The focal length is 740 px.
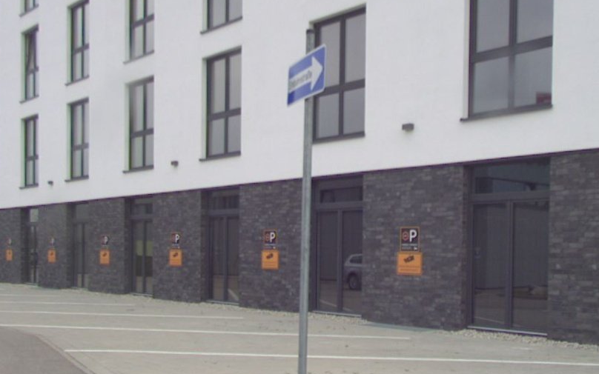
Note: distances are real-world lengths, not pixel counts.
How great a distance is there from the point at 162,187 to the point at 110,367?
37.9 feet

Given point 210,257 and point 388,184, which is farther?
point 210,257

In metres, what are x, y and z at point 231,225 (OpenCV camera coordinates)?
(-1.72, 0.95, 18.64)

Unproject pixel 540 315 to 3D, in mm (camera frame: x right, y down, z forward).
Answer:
(3975, 2068, 12043)

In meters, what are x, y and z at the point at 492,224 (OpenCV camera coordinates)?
(3.38, 0.64, 12.89)

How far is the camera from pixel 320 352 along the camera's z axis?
1051 cm

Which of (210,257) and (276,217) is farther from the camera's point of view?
(210,257)

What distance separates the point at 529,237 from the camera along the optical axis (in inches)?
488

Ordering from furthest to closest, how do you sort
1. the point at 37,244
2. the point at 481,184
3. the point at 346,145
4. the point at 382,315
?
the point at 37,244
the point at 346,145
the point at 382,315
the point at 481,184

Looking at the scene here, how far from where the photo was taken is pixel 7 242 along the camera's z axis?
2913cm

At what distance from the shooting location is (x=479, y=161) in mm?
12656

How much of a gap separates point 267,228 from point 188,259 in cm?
337

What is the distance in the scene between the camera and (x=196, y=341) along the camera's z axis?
12.1m

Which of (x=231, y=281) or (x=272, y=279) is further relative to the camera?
(x=231, y=281)

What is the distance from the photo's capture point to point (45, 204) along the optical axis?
26.5 m

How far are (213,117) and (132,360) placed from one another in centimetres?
1034

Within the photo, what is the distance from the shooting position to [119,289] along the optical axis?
2208cm

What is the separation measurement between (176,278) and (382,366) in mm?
11250

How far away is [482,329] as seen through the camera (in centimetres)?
1251

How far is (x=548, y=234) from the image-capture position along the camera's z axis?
12118 millimetres

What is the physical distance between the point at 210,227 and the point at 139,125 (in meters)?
4.59

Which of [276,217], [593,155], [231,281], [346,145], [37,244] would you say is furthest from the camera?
[37,244]

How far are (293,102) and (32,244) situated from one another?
2459 centimetres
